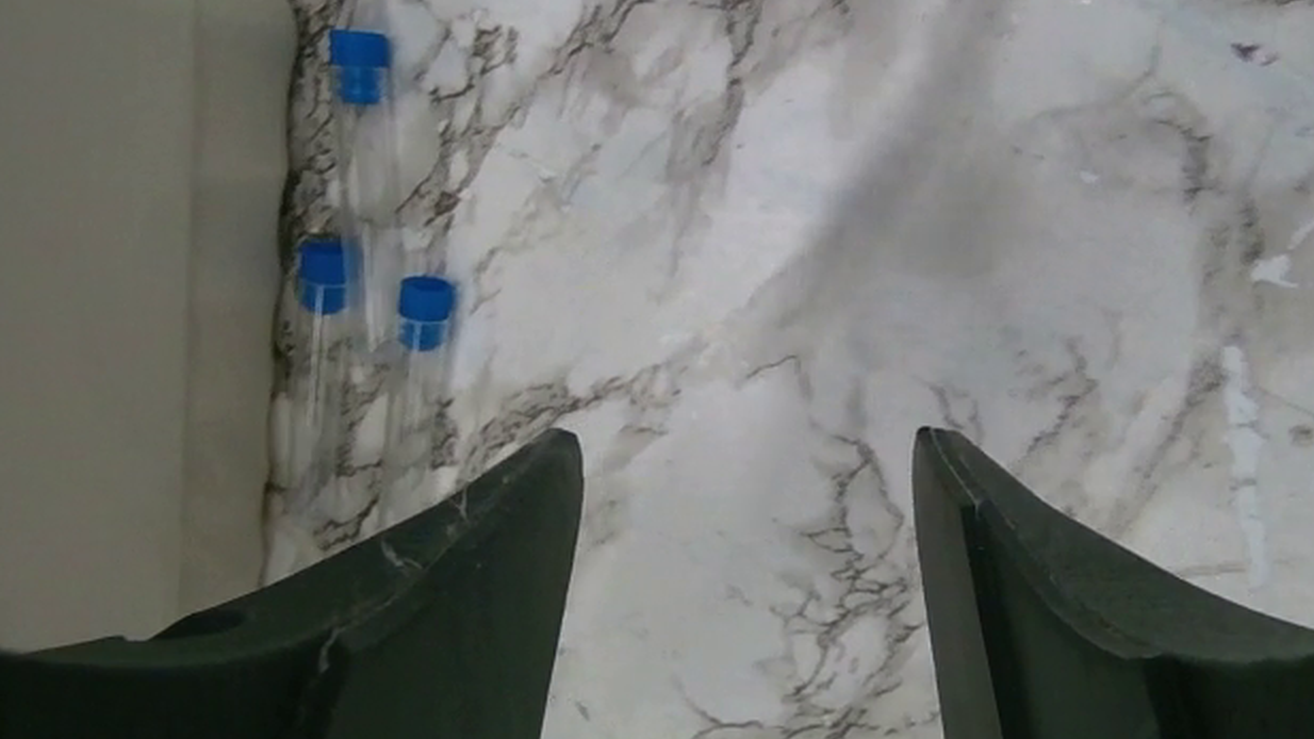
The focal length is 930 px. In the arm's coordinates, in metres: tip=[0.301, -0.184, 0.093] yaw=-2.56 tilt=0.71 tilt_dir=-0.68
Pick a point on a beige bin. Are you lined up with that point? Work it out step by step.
Beige bin: pixel (88, 52)
Going straight down, the gripper lands at: (842, 349)
Gap right in the image ≈ -0.127 m
Gap up in the image ≈ 0.065 m
Image right, in the arm's axes = (cos(yaw), sin(yaw)) = (cos(-2.56), sin(-2.56)) = (-0.836, -0.549)
Image up, in the arm's axes = (-sin(yaw), cos(yaw)) = (0.549, -0.836)
Move = gap right × image right + gap up × image up = -0.127 × (-0.836, -0.549) + 0.065 × (0.549, -0.836) = (0.142, 0.015) m
Target = tip + move = (0.301, -0.184) + (0.142, 0.015) = (0.443, -0.169) m
Length of the move = √(0.142² + 0.015²) = 0.143 m
Lined up (within 0.02 m)? 0.143 ≥ 0.02, so no
